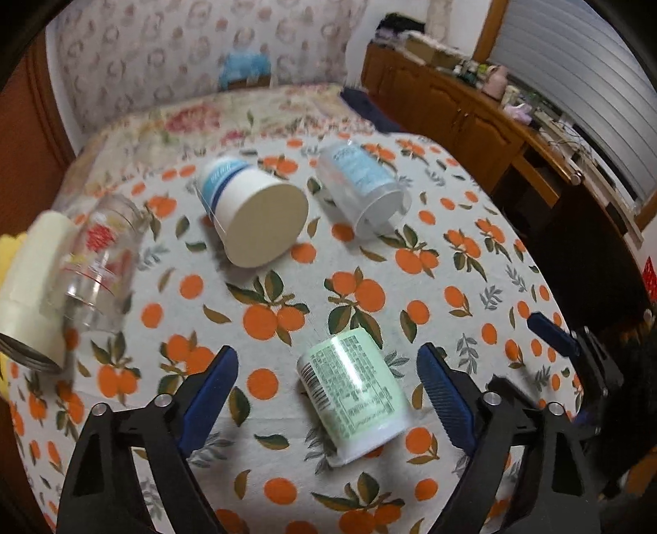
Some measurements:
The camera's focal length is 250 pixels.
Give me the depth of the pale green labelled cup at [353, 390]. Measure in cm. The camera is 11.2 cm from the pale green labelled cup at [353, 390].
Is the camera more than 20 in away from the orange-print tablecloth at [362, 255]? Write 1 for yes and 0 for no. 0
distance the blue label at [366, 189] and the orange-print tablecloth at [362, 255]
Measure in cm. Roughly 5.8 cm in a straight line.
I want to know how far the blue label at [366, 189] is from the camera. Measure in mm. About 188 mm.
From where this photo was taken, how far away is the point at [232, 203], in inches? 5.9 in or so.
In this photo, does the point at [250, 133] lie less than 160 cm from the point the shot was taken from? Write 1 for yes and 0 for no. 1
